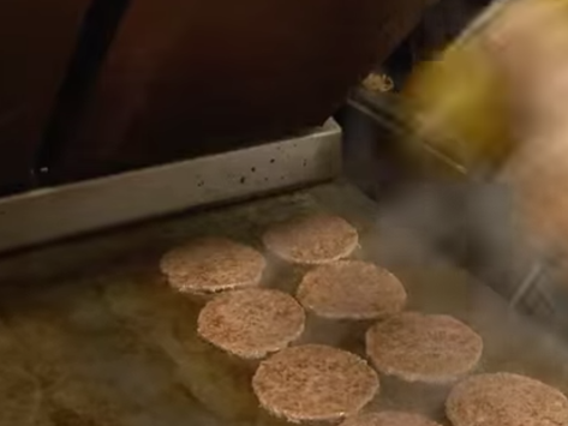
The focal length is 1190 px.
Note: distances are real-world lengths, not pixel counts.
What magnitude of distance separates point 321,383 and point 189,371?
6.4 inches

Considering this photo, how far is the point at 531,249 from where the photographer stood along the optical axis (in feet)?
5.67

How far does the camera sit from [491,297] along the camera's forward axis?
163cm

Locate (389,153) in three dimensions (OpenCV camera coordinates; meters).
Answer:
(0.17, -0.10, 1.94)

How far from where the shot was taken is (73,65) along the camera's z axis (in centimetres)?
148

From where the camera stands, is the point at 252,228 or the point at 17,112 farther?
the point at 252,228

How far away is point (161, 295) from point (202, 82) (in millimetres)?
293

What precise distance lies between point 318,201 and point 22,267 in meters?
0.49

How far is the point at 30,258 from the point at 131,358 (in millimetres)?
301

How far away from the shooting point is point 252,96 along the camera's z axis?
1.71 metres

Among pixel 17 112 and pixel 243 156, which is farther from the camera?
pixel 243 156

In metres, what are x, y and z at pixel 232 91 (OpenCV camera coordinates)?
(-0.07, -0.17, 1.67)

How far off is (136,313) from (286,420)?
0.96ft

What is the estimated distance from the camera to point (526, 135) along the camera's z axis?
5.47ft

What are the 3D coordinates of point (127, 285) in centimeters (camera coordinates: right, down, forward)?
(-21, 10, 161)

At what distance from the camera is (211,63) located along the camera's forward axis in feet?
5.14

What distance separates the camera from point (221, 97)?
5.51 feet

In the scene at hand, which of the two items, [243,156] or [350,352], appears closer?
[350,352]

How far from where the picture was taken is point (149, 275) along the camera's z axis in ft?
5.39

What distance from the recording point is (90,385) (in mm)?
1400

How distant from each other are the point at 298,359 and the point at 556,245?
1.51 feet
